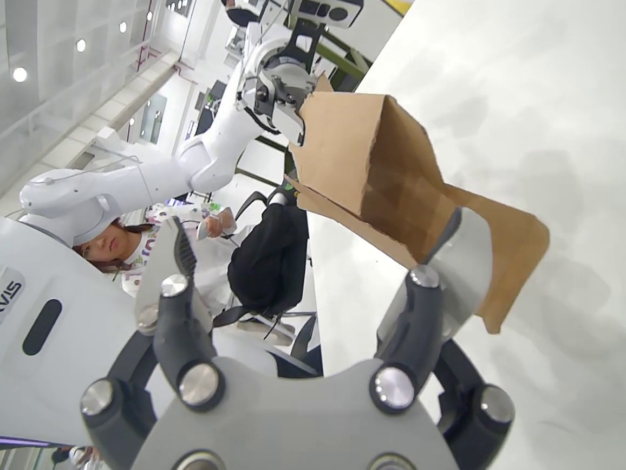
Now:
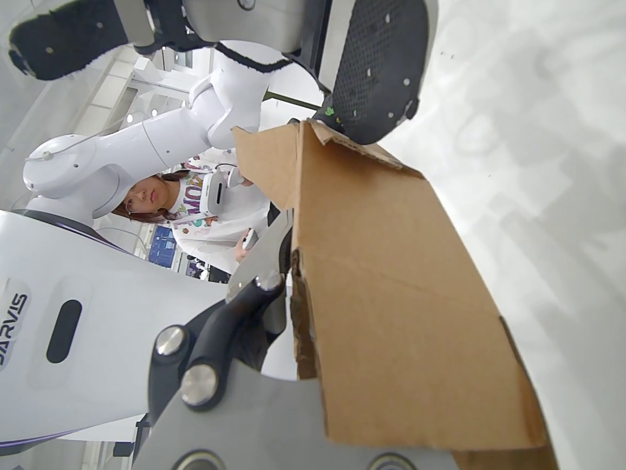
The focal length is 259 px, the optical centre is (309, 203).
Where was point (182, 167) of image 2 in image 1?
[147, 221]
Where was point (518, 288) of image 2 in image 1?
hidden
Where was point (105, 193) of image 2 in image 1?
[90, 221]
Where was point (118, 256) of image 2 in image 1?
[98, 272]
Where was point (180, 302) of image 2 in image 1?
hidden
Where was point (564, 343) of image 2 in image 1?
hidden
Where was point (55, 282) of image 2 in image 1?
[46, 279]
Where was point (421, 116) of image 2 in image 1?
hidden
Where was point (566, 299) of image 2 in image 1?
hidden
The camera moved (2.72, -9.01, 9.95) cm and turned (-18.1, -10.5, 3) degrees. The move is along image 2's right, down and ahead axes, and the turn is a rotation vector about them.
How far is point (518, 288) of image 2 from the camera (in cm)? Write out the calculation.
In image 1: hidden, so can't triangulate
Depth by eye ≈ 20.0 cm
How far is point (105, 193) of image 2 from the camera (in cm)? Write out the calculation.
In image 1: (90, 221)
Lens distortion: too large to triangulate
Depth by eye ≈ 44.1 cm
